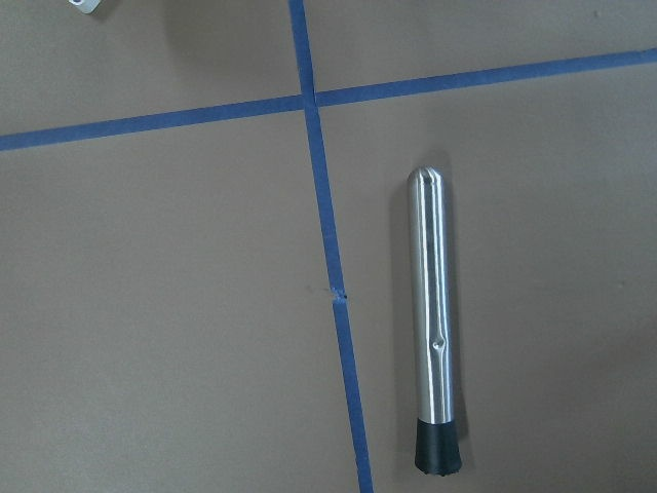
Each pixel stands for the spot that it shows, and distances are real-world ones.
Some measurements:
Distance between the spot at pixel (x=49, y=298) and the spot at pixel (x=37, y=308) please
Somewhere around 1.1 cm.

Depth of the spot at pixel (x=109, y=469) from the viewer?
I'd estimate 33.9 cm.

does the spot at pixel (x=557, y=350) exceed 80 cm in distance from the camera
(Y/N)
N

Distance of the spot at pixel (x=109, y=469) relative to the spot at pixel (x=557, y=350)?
Around 33.5 cm.

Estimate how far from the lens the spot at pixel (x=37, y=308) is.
Looks like 32.6 cm.

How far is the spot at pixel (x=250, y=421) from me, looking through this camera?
I'd estimate 34.1 cm.

